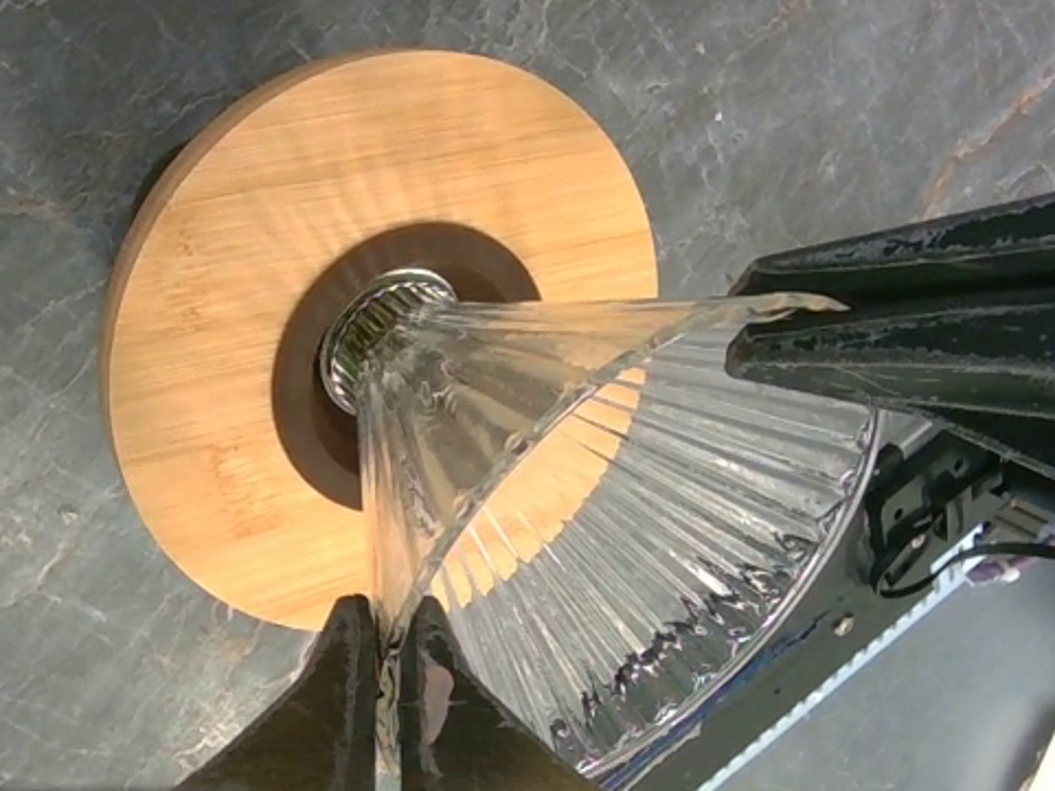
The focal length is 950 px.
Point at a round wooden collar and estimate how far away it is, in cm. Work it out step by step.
Pixel: (398, 161)
Edges: (138, 512), (552, 86)
Apparent size = √((552 - 138)² + (512 - 86)²) = 594 px
True size ≈ 10.9 cm
Distance = focal length · true size / apparent size = 950 · 10.9 / 594 = 17.4 cm
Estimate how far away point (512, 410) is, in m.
0.120
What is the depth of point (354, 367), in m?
0.183
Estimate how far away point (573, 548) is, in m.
0.195
